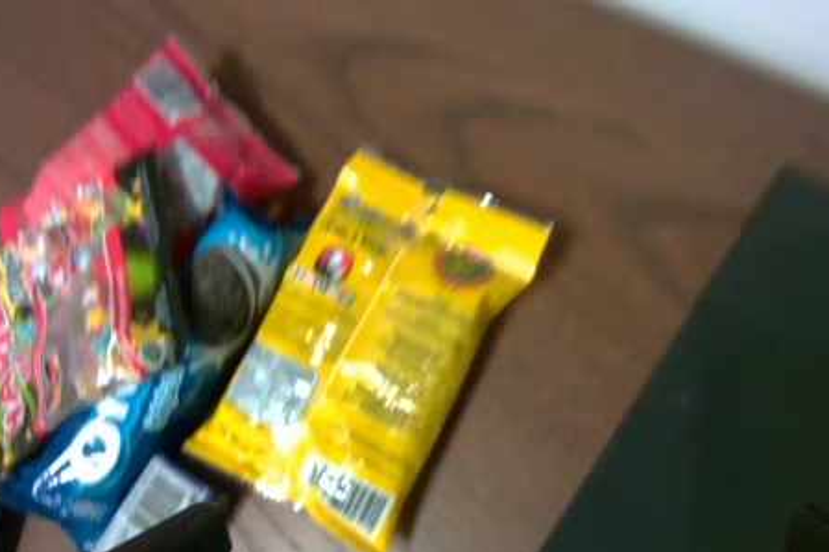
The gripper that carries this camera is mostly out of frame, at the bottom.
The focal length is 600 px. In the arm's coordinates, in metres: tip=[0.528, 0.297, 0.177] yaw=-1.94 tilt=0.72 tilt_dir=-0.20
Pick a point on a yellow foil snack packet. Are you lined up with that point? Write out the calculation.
Yellow foil snack packet: pixel (375, 351)
Going straight down, the gripper lands at: (550, 525)
Error right in the picture ≈ -0.078 m
Error up in the picture ≈ 0.073 m
Picture right, in the arm's axes = (cos(yaw), sin(yaw)) = (cos(-1.94), sin(-1.94)) = (-0.361, -0.933)
Picture up, in the arm's axes = (-sin(yaw), cos(yaw)) = (0.933, -0.361)
Move = error right × picture right + error up × picture up = -0.078 × (-0.361, -0.933) + 0.073 × (0.933, -0.361) = (0.096, 0.046) m
New position = tip + move = (0.528, 0.297) + (0.096, 0.046) = (0.624, 0.343) m
Distance to move = √(0.096² + 0.046²) = 0.106 m
Lined up (within 0.02 m)? 0.106 ≥ 0.02, so no
